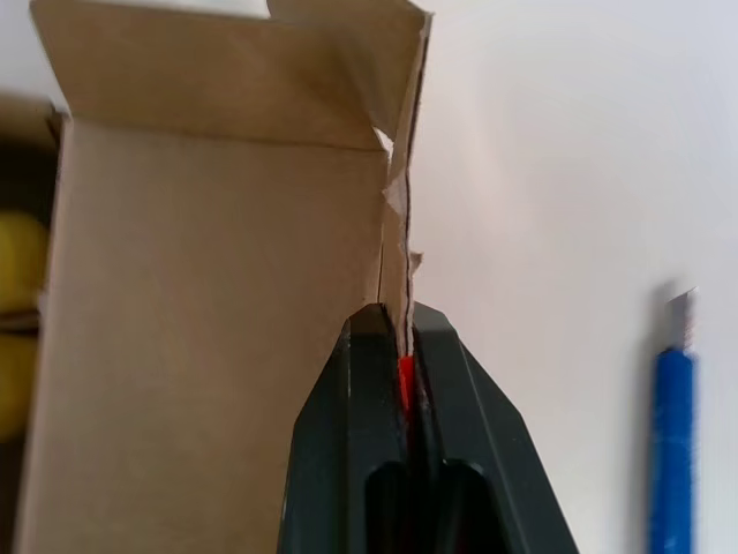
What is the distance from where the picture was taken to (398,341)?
0.071 m

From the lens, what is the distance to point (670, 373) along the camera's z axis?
17.4cm

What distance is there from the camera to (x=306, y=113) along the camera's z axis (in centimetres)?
12.1

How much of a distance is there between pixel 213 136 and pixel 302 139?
0.025 m

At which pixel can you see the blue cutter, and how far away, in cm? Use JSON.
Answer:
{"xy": [671, 444], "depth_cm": 17.1}

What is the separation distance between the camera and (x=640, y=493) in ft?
0.566

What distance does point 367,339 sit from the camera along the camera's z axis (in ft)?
0.237

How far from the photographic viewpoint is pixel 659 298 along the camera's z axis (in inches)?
6.91

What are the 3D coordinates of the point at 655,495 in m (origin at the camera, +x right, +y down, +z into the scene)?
(0.111, 0.083, 0.172)

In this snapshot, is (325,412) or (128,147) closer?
(325,412)

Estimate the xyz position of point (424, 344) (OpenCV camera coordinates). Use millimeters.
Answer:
(9, 10, 70)

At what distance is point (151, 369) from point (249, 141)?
6.6cm

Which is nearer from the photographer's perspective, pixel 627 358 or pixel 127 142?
pixel 127 142

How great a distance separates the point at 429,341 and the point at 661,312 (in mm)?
148

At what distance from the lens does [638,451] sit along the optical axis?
173mm

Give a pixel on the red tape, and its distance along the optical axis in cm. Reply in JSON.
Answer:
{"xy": [406, 387], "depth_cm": 6.9}

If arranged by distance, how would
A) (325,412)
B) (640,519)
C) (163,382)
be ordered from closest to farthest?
(325,412) < (163,382) < (640,519)

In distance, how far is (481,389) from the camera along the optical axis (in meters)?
0.066

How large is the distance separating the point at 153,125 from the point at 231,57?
3.2 centimetres
